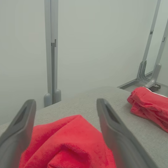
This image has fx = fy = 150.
sensor-to-grey metal post located at (51, 35) distance = 27 inches
the grey metal post located at (51, 35) → point (143, 132) length = 21 inches
estimated depth of point (52, 35) = 27 inches
camera depth of point (119, 37) = 41 inches
